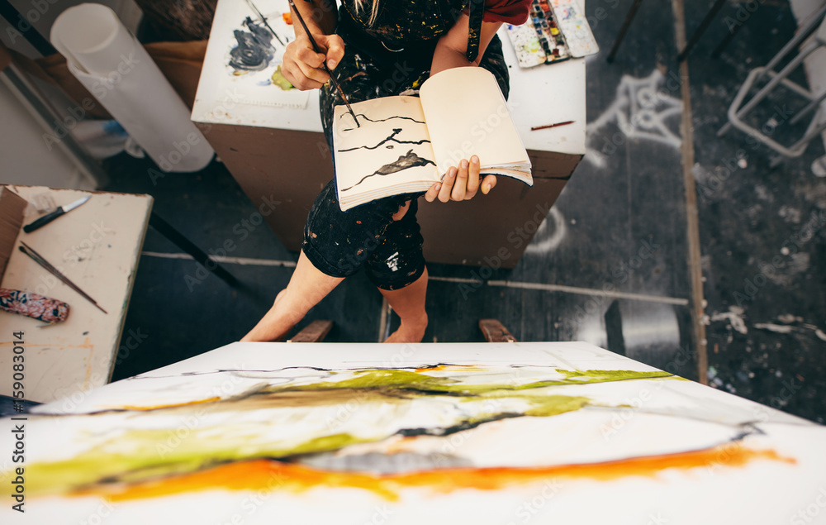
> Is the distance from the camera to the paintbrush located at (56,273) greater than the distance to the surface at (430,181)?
yes
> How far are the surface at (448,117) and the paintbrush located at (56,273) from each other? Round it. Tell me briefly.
Around 0.98 m.
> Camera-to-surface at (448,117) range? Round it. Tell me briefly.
0.82 m.
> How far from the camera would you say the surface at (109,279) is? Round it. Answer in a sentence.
It's roughly 1.02 m from the lens.
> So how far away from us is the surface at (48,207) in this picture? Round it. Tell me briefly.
Close to 1.06 m.
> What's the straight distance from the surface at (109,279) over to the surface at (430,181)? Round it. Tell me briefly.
~0.82 m
